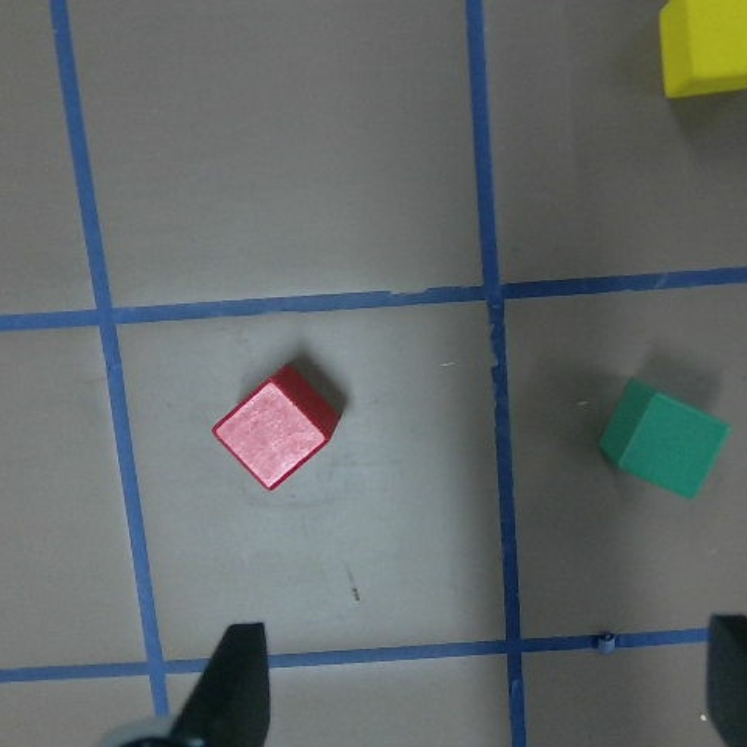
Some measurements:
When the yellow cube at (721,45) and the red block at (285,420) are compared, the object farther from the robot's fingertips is the yellow cube.
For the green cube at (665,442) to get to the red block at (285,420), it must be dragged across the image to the left.
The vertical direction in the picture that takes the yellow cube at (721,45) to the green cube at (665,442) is down.
